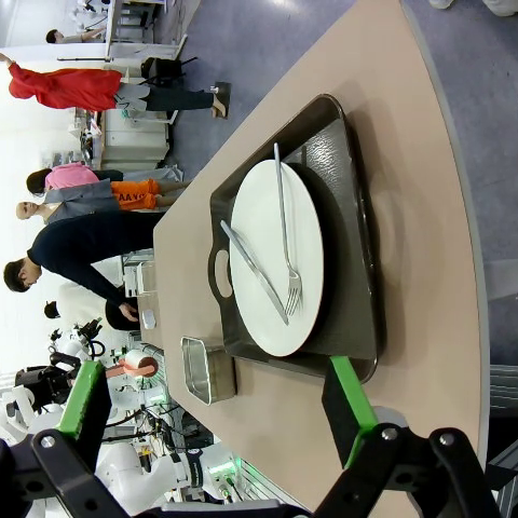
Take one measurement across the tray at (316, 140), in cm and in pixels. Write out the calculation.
True size: about 29.9 cm
Opposite edges: (279, 131), (303, 372)
Size in the image = sqrt((303 - 279)^2 + (372 - 131)^2) = 242 px
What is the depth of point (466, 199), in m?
0.258
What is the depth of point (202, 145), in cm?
326.9
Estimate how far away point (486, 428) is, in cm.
24.2
